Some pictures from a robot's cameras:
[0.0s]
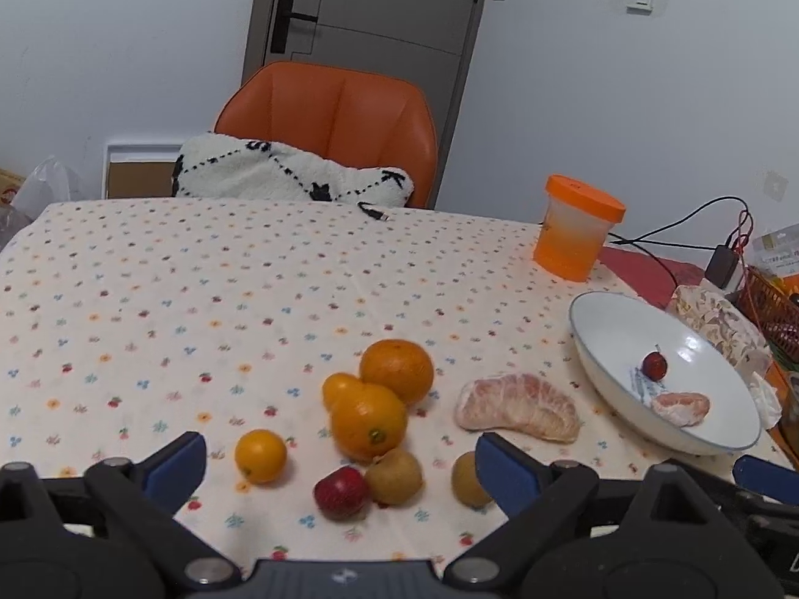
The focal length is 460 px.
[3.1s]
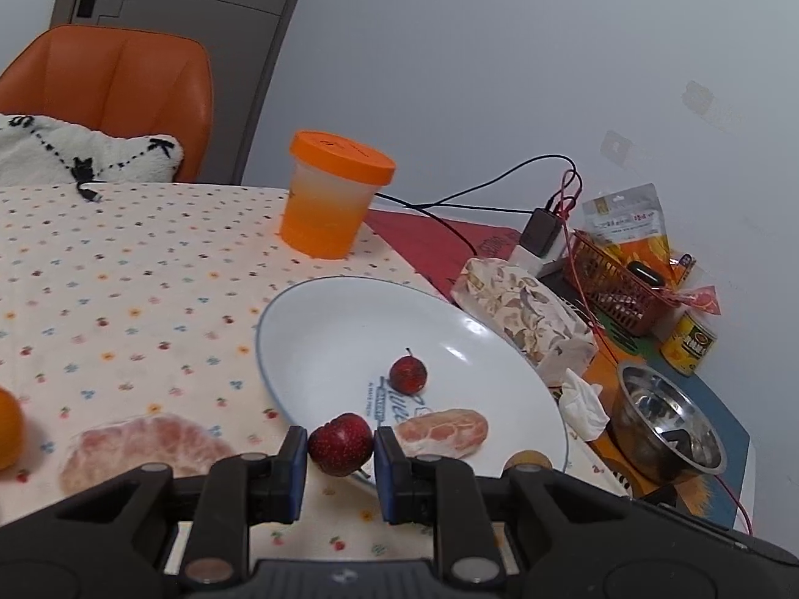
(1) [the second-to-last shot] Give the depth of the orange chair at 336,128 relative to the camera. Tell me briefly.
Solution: Estimated at 93.4 centimeters.
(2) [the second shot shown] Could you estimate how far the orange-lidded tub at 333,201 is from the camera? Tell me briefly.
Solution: Roughly 40.9 centimeters from the viewpoint.
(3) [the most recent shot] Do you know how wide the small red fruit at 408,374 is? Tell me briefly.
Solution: Approximately 2.6 centimeters.
